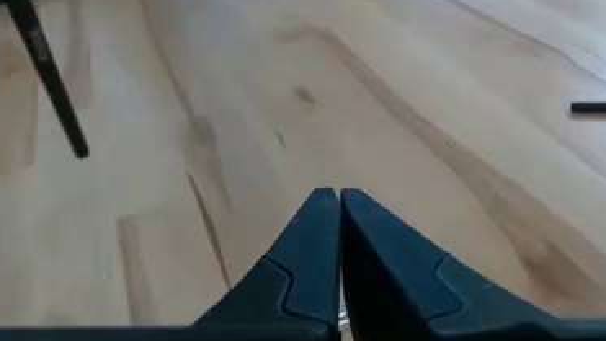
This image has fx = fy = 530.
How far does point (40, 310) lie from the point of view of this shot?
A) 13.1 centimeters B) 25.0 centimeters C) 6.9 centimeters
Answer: B
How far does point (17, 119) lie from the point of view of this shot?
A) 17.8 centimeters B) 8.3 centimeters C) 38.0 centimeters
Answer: C
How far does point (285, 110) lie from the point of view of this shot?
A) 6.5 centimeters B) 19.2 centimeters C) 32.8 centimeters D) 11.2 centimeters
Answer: C
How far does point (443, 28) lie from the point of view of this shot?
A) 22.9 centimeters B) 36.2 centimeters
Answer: B
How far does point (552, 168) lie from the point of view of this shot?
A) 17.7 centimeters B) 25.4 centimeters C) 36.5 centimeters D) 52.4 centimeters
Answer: B
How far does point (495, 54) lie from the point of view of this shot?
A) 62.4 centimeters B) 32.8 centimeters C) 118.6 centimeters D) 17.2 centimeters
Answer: B
